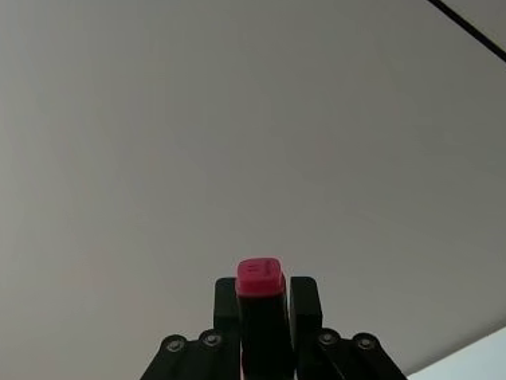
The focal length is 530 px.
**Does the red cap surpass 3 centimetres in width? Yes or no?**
no

